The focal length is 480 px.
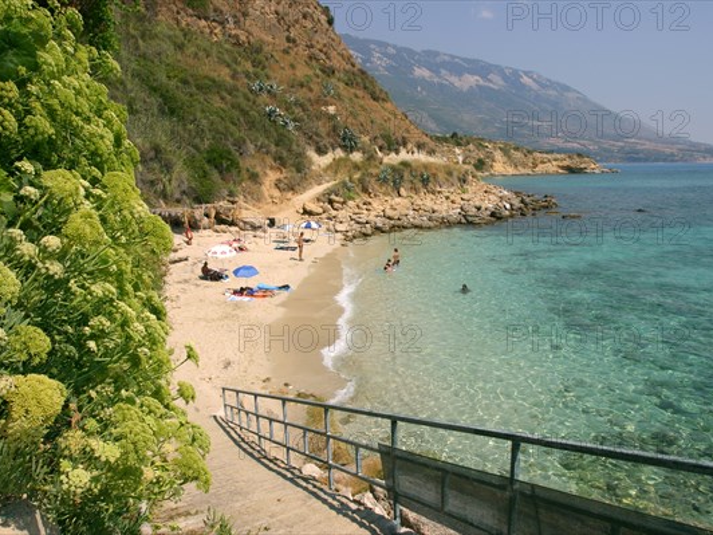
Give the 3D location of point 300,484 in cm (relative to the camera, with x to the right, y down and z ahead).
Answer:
(-82, 320, 711)

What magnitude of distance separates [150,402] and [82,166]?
2357 mm

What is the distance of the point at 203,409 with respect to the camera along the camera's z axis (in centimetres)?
1200

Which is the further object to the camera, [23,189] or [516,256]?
[516,256]

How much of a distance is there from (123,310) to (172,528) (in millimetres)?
2317

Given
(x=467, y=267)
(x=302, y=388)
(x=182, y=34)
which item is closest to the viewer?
(x=302, y=388)

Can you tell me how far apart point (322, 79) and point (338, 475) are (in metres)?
60.6

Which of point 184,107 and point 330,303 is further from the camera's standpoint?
point 184,107

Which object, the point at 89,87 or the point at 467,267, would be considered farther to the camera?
the point at 467,267

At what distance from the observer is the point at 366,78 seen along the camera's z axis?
70.2 m

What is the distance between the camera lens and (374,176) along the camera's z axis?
52838 millimetres

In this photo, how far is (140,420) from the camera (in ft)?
11.8

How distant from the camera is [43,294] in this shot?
3.41 meters

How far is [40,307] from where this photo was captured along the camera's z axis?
11.6 ft

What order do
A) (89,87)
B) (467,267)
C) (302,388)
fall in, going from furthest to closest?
1. (467,267)
2. (302,388)
3. (89,87)

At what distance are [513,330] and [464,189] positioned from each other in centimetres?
4853

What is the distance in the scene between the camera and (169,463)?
4.17m

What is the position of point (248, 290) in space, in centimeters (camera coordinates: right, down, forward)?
(-483, 102, 2174)

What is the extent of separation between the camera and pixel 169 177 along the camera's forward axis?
34296 mm

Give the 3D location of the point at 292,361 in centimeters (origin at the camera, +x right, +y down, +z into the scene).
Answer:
(-204, 303, 1556)

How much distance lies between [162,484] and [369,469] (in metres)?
6.83

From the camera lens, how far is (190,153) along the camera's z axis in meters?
38.8

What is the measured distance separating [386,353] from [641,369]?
807cm
